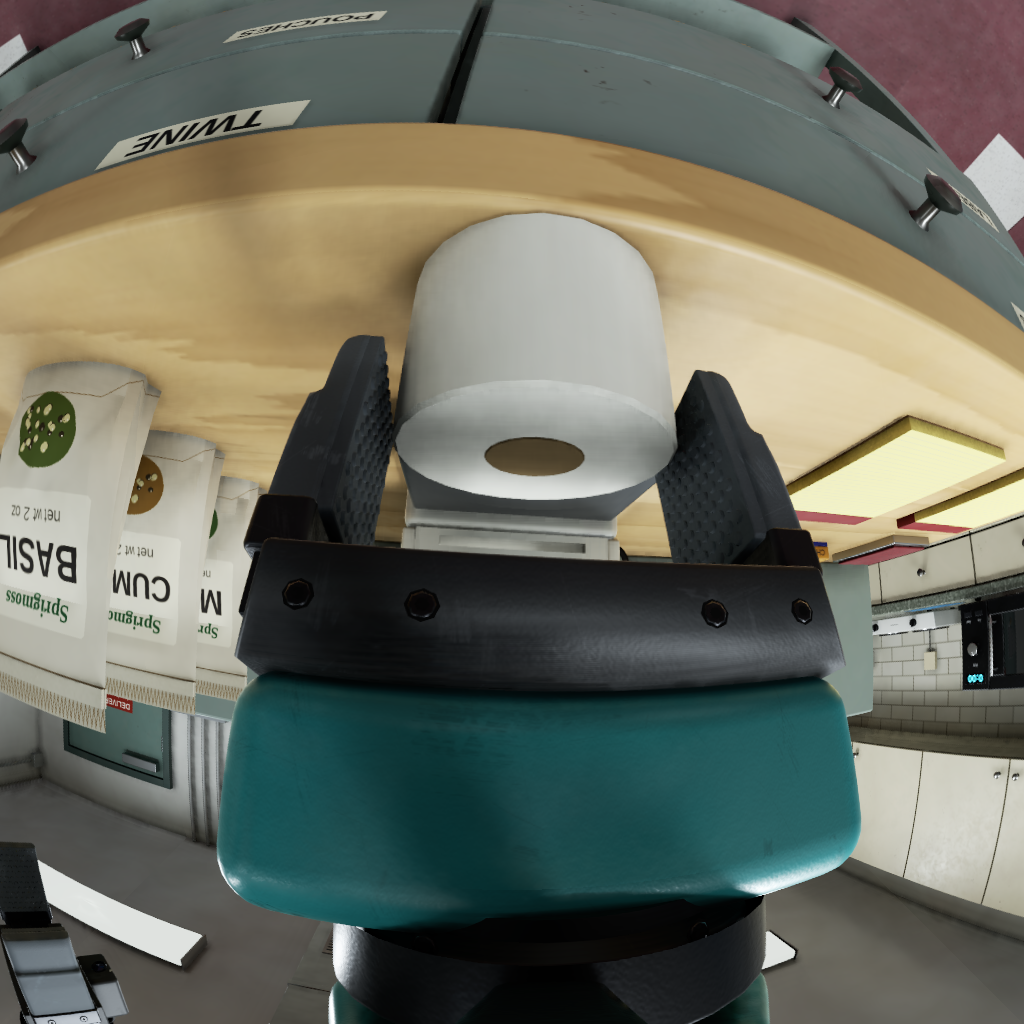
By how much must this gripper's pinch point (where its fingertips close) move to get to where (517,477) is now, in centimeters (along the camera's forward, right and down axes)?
(0.4, -0.5, 2.0)

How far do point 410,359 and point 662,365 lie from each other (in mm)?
57

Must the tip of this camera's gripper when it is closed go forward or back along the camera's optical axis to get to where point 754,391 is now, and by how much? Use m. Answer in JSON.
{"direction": "forward", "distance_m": 0.041}

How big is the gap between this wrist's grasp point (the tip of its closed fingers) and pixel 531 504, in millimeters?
134

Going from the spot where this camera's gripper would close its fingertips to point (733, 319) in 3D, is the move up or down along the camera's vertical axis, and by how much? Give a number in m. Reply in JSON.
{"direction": "up", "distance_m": 0.030}

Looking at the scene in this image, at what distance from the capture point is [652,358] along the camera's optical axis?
9.7cm

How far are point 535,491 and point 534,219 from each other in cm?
7.7

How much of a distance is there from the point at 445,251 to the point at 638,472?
0.07m

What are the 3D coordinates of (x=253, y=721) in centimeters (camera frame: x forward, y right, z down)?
(5.0, -3.2, 2.6)

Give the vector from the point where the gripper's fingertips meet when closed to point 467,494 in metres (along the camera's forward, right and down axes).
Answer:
(0.118, -0.029, 0.021)

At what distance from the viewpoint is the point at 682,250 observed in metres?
0.11

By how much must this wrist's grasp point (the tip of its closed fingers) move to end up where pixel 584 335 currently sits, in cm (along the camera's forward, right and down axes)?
(-3.9, 0.8, -0.5)

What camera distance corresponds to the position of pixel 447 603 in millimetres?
64

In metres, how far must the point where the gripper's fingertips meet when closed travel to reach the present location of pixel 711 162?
0.12

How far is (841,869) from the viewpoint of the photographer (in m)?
1.75

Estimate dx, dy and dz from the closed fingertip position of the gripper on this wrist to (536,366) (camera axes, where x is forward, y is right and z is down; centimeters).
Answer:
(-4.2, -0.2, 0.3)

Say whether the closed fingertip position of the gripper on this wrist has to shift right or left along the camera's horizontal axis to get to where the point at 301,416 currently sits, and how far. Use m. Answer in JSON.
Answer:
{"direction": "left", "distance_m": 0.049}

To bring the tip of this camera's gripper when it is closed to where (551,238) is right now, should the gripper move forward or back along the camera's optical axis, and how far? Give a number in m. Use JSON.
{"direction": "back", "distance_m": 0.033}

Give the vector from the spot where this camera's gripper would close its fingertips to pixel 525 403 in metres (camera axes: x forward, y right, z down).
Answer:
(-0.037, -0.004, 0.009)

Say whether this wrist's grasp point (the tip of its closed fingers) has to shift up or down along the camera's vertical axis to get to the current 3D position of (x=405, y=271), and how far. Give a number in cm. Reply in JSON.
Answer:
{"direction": "up", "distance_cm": 3.7}
